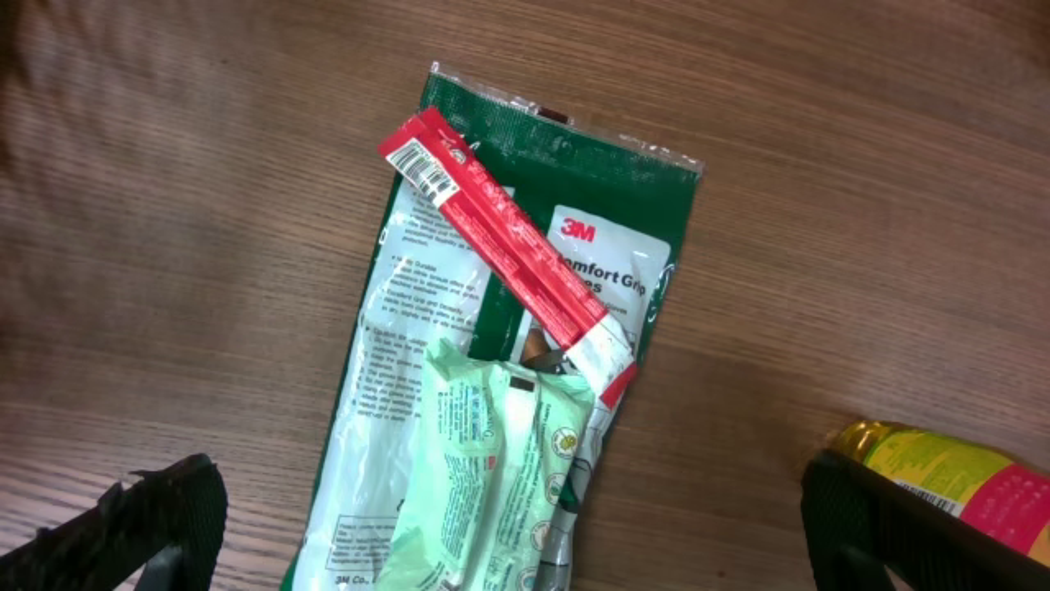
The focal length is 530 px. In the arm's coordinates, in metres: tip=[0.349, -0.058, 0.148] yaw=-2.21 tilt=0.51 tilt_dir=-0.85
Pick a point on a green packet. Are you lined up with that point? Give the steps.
Green packet: at (504, 412)
Spot straight below the gripper: (489, 391)
Gap right in the image ~ 0.007 m
Gap up in the image ~ -0.009 m
Image right, in the arm's axes = (cos(yaw), sin(yaw)) = (cos(-2.21), sin(-2.21)) = (-0.597, -0.803)
Image up, in the arm's axes = (-sin(yaw), cos(yaw)) = (0.803, -0.597)
Move = gap right * image right + gap up * image up = 0.007 * (-0.597, -0.803) + (-0.009) * (0.803, -0.597) = (-0.011, 0.000) m
Target = tip + move = (0.349, -0.058) + (-0.011, 0.000) = (0.338, -0.058) m
Distance to move = sqrt((-0.011)**2 + 0.000**2) = 0.011 m
Lined up (within 0.02 m)? 0.011 < 0.02, so yes
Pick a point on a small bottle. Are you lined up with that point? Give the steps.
Small bottle: at (978, 485)
Spot straight below the gripper: (489, 391)
Gap right in the image ~ 0.196 m
Gap up in the image ~ -0.035 m
Image right, in the arm's axes = (cos(yaw), sin(yaw)) = (cos(-2.21), sin(-2.21)) = (-0.597, -0.803)
Image up, in the arm's axes = (-sin(yaw), cos(yaw)) = (0.803, -0.597)
Move = gap right * image right + gap up * image up = 0.196 * (-0.597, -0.803) + (-0.035) * (0.803, -0.597) = (-0.145, -0.136) m
Target = tip + move = (0.349, -0.058) + (-0.145, -0.136) = (0.204, -0.194) m
Distance to move = sqrt((-0.145)**2 + (-0.136)**2) = 0.199 m
Lined up (within 0.02 m)? 0.199 >= 0.02, so no
